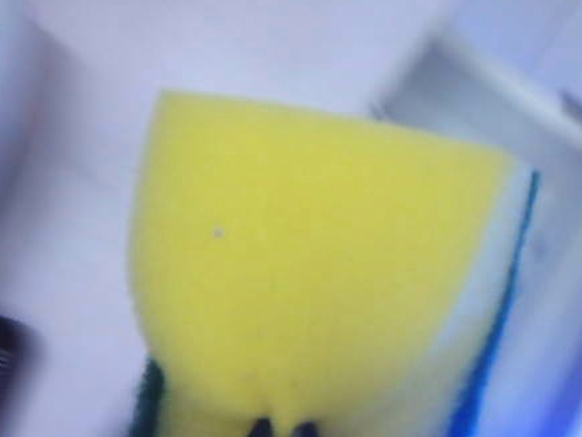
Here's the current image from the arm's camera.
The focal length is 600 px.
Q: How far off is the point at (386, 5) from the point at (478, 83) (centimeters)? Just the number.
A: 15.7
Q: Need depth of the point at (301, 357) from the camera. (in centimeters) Just the number.
A: 9.7
Q: depth from camera for the point at (580, 412)
(in centimeters) Just the number.
A: 28.5
Q: how far the point at (301, 357) from the point at (283, 301)
(in centimeters) Just the number.
A: 0.9
Q: What's the spatial distance between the point at (580, 412) and the point at (91, 51) (centimeters)? Just the number.
A: 28.1
Q: Compute the depth of the point at (91, 51) in camera coordinates. (in centimeters) Just the number.
A: 27.3
Q: If I'm looking through this camera, how far away is the point at (45, 65) (centimeters)? Just the number.
A: 26.8
